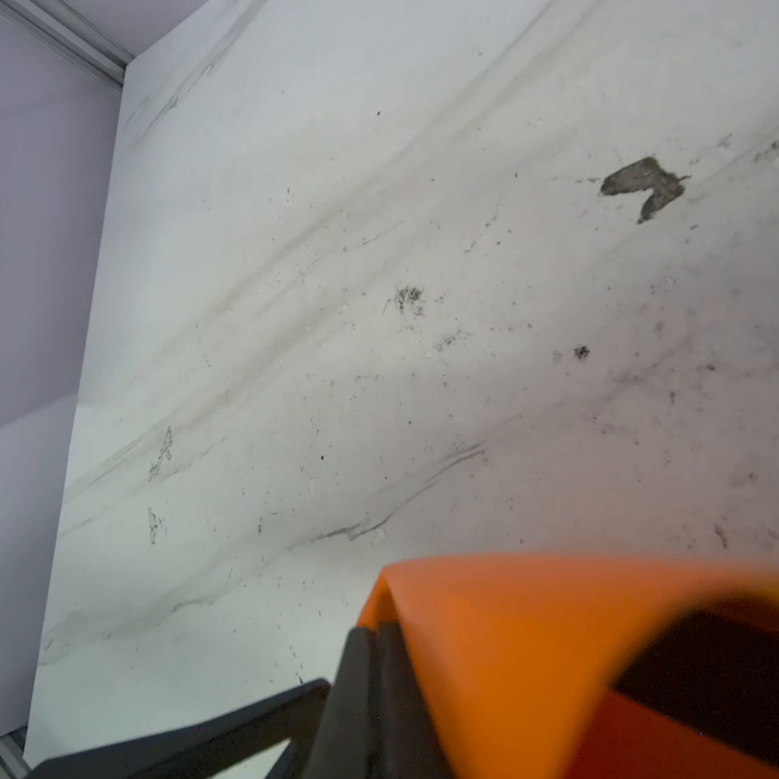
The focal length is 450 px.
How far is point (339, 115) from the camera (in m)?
0.314
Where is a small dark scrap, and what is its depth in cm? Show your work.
Pixel: (639, 177)
Edge pixels: (621, 168), (667, 203)
Size in the image = sqrt((667 - 621)**2 + (203 - 168)**2) = 58 px
Real size ~ 2.5 cm
Distance from the camera = focal length * real size / size in the image = 450 * 2.5 / 58 = 19.4 cm
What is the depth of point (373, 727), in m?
0.069
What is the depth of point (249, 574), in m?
0.302
